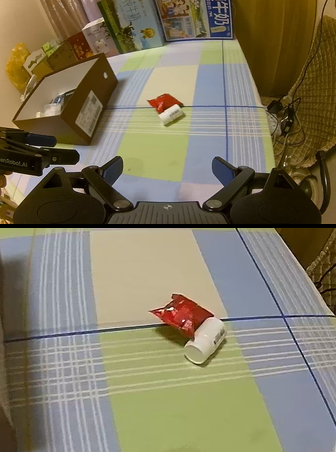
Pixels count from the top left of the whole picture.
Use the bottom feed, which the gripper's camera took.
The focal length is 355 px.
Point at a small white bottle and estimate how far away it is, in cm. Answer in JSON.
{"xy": [204, 341], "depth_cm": 33.5}
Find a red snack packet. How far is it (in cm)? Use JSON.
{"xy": [181, 311], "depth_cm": 33.7}
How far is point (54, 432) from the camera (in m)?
0.291
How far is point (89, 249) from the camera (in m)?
0.415
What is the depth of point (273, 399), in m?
0.339
